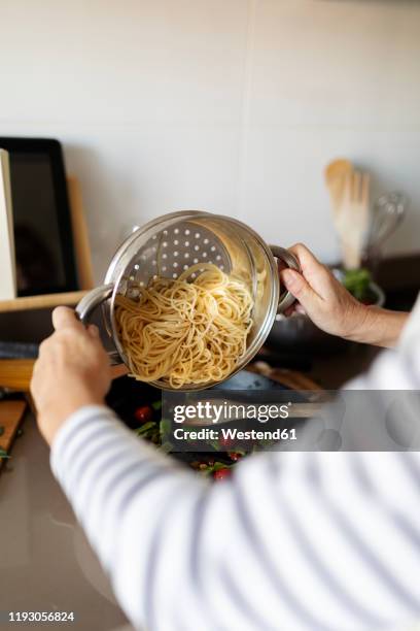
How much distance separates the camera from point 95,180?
3.66 ft

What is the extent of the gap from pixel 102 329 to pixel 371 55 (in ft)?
2.50

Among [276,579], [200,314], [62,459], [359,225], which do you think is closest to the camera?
[276,579]

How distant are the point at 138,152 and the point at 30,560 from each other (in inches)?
27.4

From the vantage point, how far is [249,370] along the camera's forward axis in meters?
1.12

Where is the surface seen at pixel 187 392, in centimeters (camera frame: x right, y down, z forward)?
(-3, 11, 88)

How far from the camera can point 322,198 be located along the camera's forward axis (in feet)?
4.37

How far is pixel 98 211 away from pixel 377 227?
0.63 metres

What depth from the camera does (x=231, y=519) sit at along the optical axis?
16.7 inches

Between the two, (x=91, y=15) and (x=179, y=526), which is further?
(x=91, y=15)

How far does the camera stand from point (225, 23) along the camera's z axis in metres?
1.09

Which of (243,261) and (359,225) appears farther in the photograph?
(359,225)

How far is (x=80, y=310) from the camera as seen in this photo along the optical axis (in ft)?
2.09

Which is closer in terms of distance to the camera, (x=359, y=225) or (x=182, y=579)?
(x=182, y=579)

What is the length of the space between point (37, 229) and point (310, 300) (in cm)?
49

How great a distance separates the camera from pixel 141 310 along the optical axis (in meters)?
0.76

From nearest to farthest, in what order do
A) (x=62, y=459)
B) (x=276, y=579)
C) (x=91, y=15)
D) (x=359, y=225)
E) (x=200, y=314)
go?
(x=276, y=579) < (x=62, y=459) < (x=200, y=314) < (x=91, y=15) < (x=359, y=225)

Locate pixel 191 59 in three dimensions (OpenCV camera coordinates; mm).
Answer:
(-31, -446, 1094)

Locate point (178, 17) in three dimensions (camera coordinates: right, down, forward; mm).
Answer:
(-53, -501, 1054)

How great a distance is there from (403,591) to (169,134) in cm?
91

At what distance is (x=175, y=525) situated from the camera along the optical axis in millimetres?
444

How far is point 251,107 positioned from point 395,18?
0.35 m

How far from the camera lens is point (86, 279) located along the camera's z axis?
1113 mm
